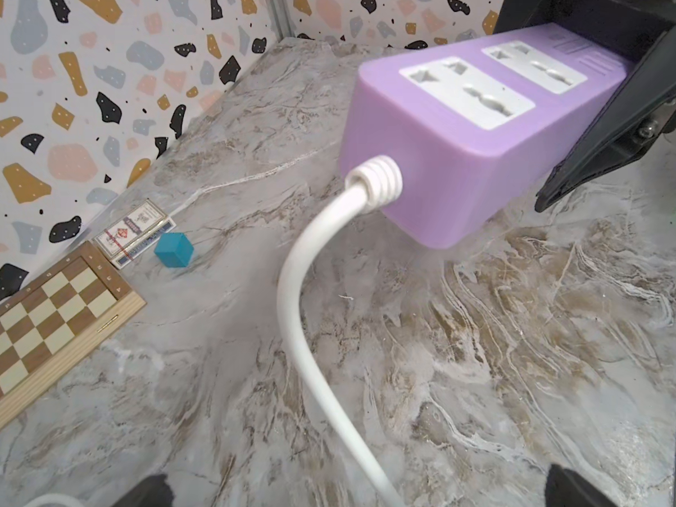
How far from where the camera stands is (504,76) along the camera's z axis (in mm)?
131

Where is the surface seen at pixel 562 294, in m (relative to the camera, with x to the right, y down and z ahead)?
(0.229, 0.040, 0.371)

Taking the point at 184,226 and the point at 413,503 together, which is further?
the point at 184,226

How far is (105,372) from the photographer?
1.353 ft

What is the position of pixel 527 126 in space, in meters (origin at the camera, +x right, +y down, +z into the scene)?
(0.056, -0.034, 0.110)

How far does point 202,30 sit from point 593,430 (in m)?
0.777

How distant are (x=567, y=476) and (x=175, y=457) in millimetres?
355

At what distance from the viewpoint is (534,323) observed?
1.174 feet

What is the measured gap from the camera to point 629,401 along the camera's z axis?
0.302m

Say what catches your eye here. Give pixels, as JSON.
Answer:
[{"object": "cord", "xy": [290, 302]}]

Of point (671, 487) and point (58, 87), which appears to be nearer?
point (671, 487)

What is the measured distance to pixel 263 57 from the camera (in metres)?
0.828

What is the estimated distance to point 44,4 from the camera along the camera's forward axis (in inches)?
19.67

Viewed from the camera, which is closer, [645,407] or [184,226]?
[645,407]

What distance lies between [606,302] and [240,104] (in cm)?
61.4

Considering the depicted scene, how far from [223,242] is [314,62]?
1.353ft

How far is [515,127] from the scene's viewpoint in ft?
0.352

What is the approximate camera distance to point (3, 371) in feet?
1.311
